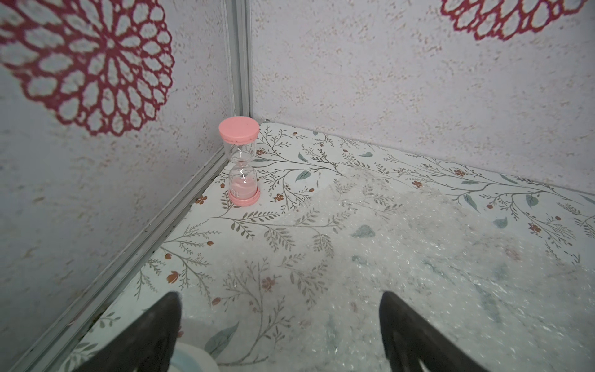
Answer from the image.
Could you work out how far sideways the hand must move to line up with the bubble wrap at (419,273)?
Looks like 14.2 centimetres to the right.
In the direction the gripper is pointing, how far off is the bubble wrap at (419,273)?
About 9.1 centimetres along the axis.
